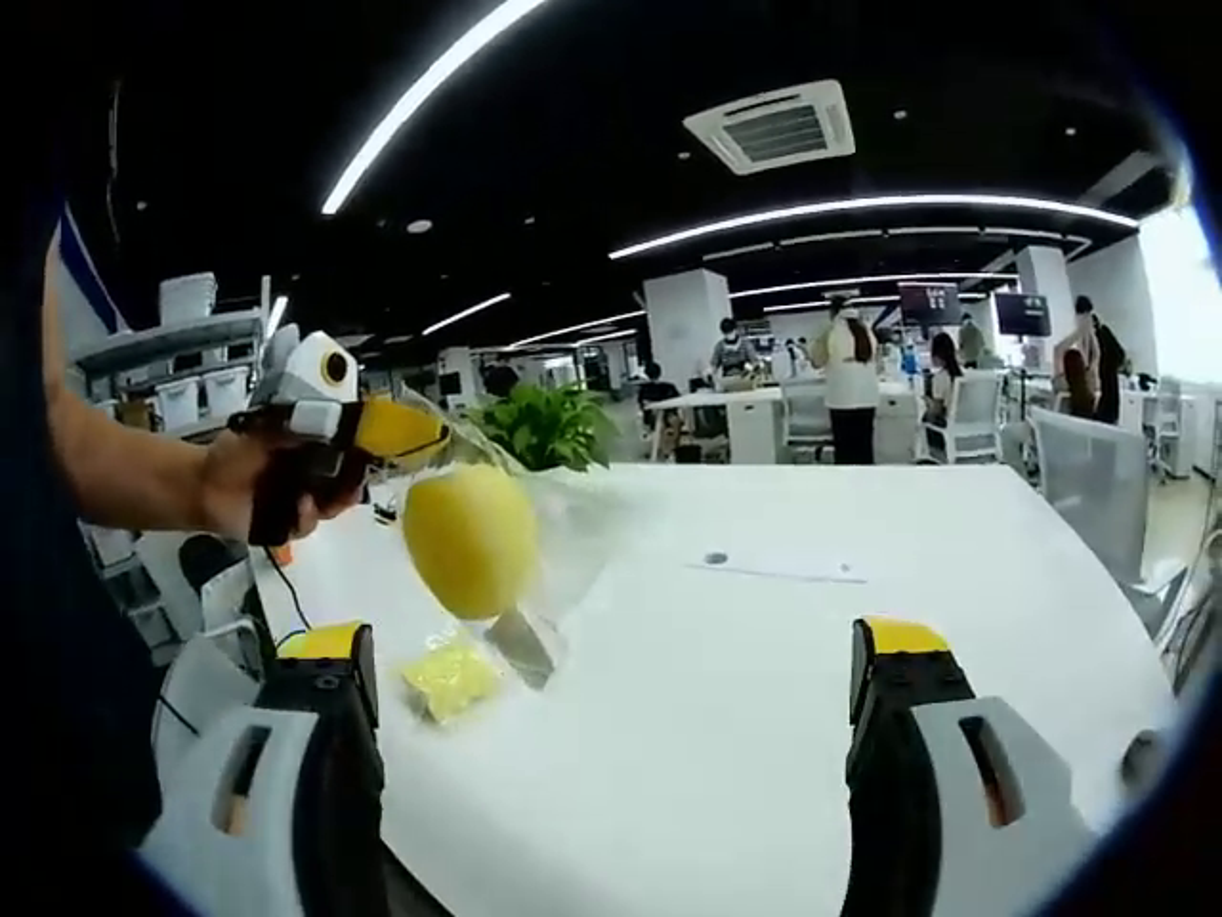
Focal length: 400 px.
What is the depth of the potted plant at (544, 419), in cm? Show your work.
Real span ≈ 17.4 cm
Edge pixels: (544, 388), (544, 469)
Span in the image = 469 − 388 = 81 px
Distance = focal length × real span ÷ span in the image = 400 × 17.4 ÷ 81 = 85.9 cm
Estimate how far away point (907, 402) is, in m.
2.31
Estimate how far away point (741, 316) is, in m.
5.91
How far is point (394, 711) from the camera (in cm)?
33.1
